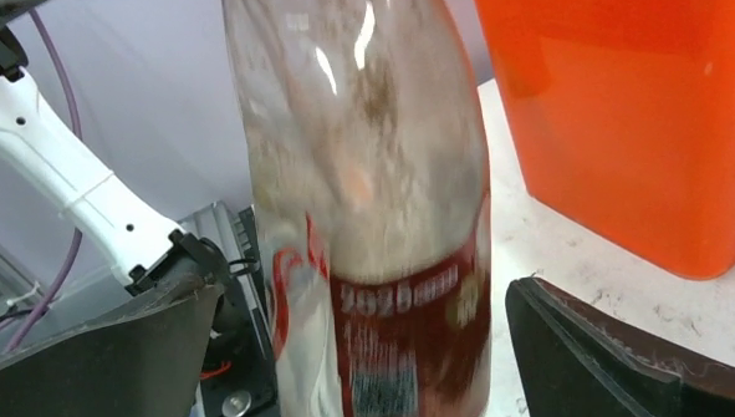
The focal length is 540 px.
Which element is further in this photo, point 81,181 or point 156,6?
point 156,6

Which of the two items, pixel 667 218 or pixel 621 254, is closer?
pixel 667 218

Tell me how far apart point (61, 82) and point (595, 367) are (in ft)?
2.36

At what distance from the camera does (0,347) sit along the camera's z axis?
27.67 inches

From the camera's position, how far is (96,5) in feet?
2.06

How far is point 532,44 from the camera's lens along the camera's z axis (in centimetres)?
45.1

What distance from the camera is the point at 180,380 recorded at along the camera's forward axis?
0.12 meters

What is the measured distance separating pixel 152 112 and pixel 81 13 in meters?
0.14

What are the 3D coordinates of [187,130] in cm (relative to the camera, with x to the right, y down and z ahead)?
(-24.7, -10.7, 74.2)

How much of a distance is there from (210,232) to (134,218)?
10.82 inches

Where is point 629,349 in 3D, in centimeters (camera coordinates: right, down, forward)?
(4.5, 2.4, 9.1)

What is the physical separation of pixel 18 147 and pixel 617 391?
0.50 m

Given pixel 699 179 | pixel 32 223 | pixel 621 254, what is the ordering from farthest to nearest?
pixel 32 223, pixel 621 254, pixel 699 179

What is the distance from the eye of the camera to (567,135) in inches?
19.11

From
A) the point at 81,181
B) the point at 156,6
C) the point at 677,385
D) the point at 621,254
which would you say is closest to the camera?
the point at 677,385

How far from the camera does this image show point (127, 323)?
3.94 inches

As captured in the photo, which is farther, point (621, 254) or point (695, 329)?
point (621, 254)

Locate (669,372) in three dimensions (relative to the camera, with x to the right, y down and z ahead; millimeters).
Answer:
(45, 24, 79)

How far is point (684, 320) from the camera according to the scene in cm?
44.1

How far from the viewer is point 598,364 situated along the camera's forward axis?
92mm

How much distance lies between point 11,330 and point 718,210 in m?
0.82

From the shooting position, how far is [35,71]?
64.1 centimetres

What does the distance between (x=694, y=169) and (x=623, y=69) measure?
0.09 m
